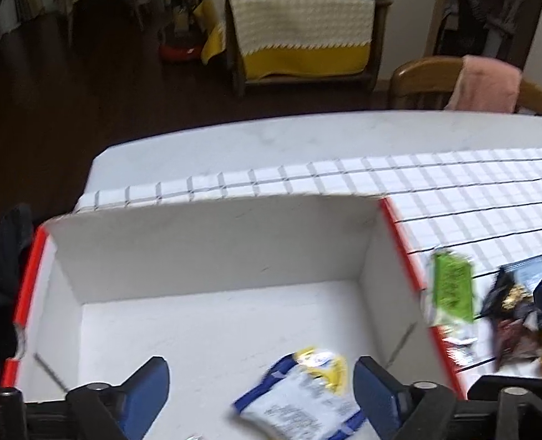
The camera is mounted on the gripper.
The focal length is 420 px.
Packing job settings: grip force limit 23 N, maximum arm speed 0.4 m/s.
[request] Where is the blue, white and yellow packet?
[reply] It is inside the open box with the white interior.
[request] distance between the spot at pixel (362, 20) and the box seen at (211, 224)? In cm, please. Return JSON.
[reply] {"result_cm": 189.5}
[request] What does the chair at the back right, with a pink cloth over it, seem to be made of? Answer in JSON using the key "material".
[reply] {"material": "wood"}
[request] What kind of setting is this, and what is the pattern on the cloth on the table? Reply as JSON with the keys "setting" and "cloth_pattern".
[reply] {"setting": "indoor room with a table", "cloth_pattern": "white with a dark grid"}
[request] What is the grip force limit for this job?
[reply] 23 N
[request] Need depth of the box seen at (211, 224) from the camera. In cm, please. Return JSON.
[reply] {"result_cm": 32.7}
